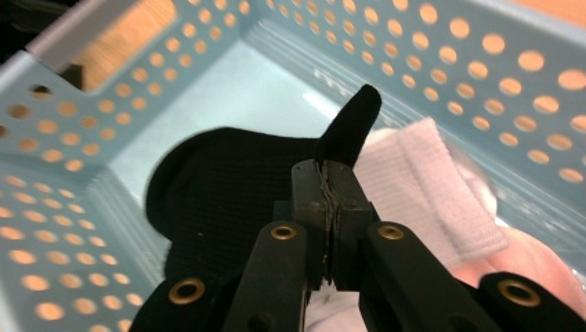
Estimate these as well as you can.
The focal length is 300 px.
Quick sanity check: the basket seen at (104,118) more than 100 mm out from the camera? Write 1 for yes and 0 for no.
1

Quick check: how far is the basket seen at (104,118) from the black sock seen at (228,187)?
About 99 mm.

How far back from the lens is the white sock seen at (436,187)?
About 144 mm.

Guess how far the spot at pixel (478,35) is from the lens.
About 123 mm.

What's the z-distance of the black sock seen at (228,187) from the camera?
About 175 mm.

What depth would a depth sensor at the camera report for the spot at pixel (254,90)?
About 219 mm.

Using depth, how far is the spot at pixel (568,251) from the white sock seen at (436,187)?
About 76 mm.

